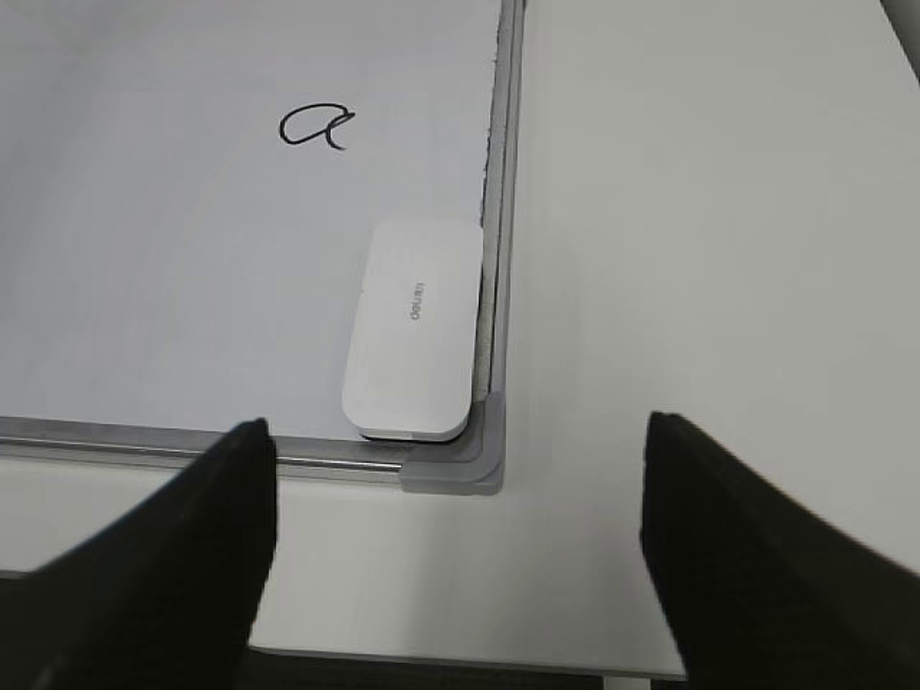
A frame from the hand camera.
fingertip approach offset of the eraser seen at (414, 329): 22 cm.
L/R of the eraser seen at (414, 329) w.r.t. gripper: Left.
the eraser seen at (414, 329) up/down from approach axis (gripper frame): Down: 8 cm.
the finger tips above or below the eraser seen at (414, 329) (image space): Below.
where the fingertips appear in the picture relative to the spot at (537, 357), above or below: Below.
